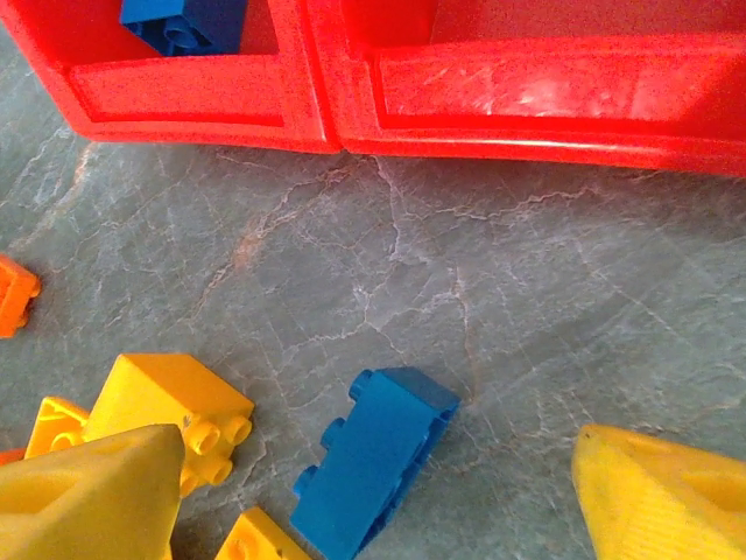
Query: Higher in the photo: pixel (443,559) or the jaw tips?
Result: the jaw tips
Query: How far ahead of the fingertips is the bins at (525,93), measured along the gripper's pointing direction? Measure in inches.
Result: 1.8in
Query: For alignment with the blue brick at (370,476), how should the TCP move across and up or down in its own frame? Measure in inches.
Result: left 0.1in, then down 0.9in
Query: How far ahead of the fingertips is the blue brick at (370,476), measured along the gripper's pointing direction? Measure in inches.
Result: 0.5in
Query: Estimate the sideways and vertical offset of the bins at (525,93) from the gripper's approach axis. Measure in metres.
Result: right 0.034m, then up 0.064m
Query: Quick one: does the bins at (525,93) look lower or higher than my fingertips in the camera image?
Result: higher
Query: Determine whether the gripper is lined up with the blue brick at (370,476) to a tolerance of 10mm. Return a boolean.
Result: false
